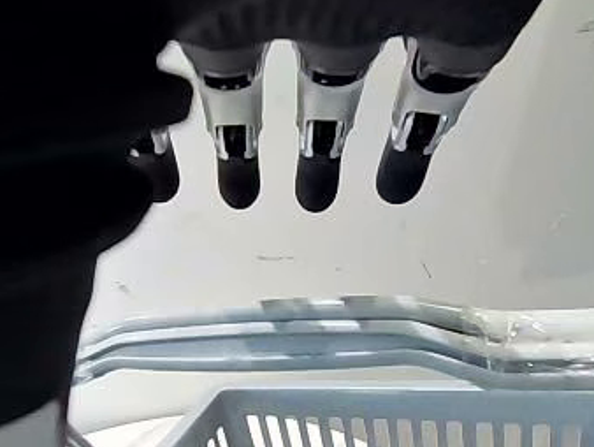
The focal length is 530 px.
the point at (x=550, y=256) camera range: 59.1 cm
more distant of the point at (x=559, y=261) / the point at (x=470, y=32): the point at (x=559, y=261)
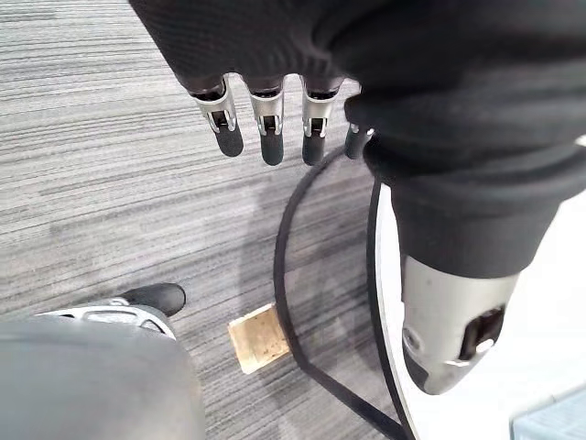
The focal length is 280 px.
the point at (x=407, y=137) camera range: 5.7 cm
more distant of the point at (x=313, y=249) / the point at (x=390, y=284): the point at (x=313, y=249)
